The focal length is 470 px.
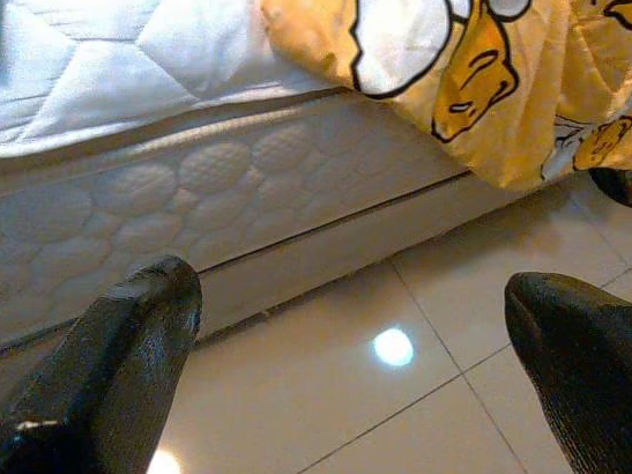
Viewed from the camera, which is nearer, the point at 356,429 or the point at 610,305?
the point at 610,305

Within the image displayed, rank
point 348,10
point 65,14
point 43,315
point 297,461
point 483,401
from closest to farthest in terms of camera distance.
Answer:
point 65,14
point 348,10
point 43,315
point 297,461
point 483,401

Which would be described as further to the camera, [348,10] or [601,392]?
[348,10]

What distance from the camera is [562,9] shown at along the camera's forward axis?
491 millimetres

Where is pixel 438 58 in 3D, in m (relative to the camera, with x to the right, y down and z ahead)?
(0.106, -0.155, 0.407)

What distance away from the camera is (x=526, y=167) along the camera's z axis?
66.1cm

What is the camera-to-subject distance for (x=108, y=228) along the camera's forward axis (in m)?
0.415

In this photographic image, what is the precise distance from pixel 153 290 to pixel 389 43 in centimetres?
36.1

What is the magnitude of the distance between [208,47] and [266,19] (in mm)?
50

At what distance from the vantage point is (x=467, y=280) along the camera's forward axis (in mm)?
939

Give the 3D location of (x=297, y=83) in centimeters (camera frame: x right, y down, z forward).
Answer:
(-1.5, -12.9, 39.7)

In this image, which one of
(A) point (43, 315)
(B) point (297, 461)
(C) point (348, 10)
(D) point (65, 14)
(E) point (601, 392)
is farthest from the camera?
(B) point (297, 461)

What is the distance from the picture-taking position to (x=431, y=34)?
398 millimetres

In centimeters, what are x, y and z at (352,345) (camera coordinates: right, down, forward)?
(6.6, 19.1, 83.1)

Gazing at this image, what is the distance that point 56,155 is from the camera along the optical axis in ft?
1.079

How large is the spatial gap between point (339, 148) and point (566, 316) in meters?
0.426

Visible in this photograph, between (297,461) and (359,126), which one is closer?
(359,126)

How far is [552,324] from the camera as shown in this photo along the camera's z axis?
0.083m

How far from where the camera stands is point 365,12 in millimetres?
381

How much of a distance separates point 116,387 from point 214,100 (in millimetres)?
338

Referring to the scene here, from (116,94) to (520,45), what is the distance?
0.394 m

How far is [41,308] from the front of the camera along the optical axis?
46.5cm

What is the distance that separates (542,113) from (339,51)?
0.339m
